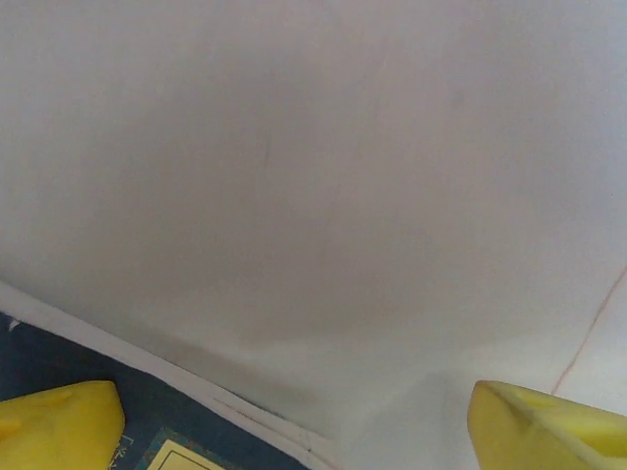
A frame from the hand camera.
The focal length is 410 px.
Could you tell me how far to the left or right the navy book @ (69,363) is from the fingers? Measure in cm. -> Left: 5.1 cm
